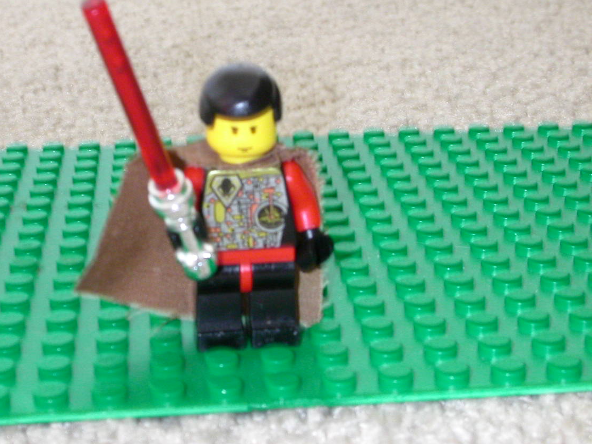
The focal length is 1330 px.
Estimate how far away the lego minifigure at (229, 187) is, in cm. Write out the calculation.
Opposite edges: (87, 0), (295, 342)
Real size ≈ 5.8 cm
Size in the image = √((295 - 87)² + (342 - 0)²) = 400 px
Depth = focal length · real size / size in the image = 1330 · 5.8 / 400 = 19.3 cm
